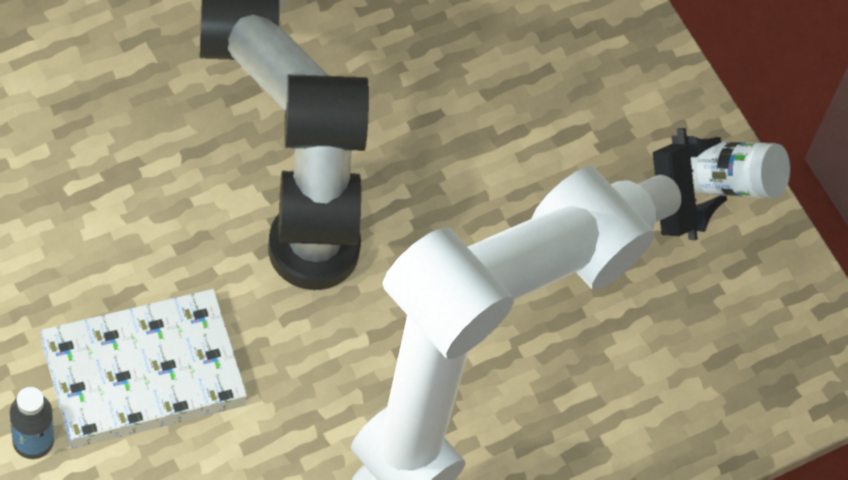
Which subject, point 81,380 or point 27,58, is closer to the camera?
point 81,380

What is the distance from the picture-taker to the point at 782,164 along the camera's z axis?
3.04 meters

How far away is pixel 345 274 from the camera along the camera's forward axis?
335.0 cm

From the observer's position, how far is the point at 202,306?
10.821ft

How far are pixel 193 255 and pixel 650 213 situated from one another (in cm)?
70.9

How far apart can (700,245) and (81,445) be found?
2.745 ft

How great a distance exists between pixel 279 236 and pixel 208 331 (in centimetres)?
14.6

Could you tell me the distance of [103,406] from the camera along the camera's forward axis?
3224 millimetres

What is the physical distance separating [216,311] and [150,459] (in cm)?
20.3

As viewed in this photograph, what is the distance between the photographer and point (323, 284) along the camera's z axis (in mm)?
3342

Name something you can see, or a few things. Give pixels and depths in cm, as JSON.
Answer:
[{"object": "bottle", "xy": [742, 170], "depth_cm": 301.8}]

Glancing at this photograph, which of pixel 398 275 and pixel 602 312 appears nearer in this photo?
pixel 398 275

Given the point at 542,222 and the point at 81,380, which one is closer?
the point at 542,222

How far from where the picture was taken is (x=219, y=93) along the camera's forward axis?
136.81 inches

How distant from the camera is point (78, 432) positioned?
3205 millimetres

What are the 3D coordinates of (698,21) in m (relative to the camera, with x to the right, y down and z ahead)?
(0.462, -0.367, 4.488)

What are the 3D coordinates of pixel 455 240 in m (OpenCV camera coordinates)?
(0.032, 0.001, 2.695)

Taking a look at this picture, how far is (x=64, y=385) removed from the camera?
323.1cm
